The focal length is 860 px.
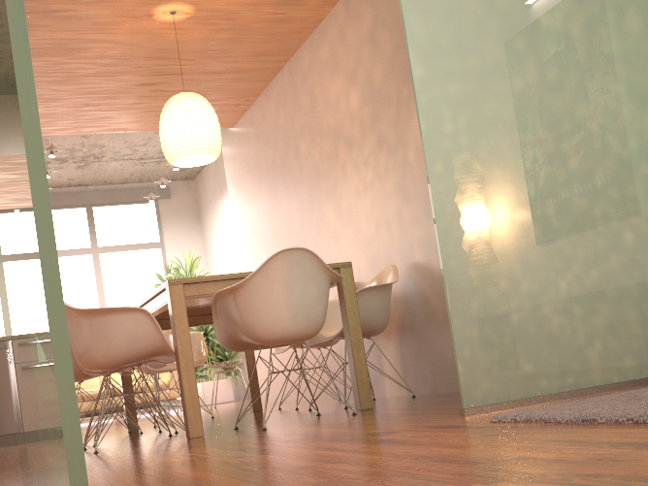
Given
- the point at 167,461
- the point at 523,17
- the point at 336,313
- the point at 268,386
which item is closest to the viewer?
the point at 167,461

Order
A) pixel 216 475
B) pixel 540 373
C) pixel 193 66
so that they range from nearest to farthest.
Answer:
pixel 216 475, pixel 540 373, pixel 193 66

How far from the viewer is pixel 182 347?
14.0ft

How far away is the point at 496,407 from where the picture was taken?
321 centimetres

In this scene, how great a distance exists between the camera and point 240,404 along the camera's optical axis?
9478 mm

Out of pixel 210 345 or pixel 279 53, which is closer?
pixel 279 53

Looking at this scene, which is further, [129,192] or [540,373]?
[129,192]

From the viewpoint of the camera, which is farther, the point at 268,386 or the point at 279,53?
the point at 279,53

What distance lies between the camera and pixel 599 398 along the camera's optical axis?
286cm

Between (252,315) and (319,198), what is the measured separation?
274cm

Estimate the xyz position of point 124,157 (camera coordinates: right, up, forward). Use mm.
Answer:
(-2637, 1121, 11395)

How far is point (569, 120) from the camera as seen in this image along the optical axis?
359 centimetres

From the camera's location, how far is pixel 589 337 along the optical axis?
11.3 ft

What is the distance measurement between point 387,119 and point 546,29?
6.99 ft

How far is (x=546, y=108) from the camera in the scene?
3558 millimetres

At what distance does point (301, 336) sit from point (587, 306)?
1443 mm

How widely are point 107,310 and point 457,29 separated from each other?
2129 mm

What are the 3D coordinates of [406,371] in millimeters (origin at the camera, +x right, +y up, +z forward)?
(555, -858, 5706)

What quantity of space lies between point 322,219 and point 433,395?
2.13 metres

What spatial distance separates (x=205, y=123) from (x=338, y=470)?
3.97m

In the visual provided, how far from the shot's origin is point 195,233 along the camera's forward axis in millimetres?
13017

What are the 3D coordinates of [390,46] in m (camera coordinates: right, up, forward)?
(0.42, 1.23, 5.60)

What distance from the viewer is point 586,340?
3.42 metres
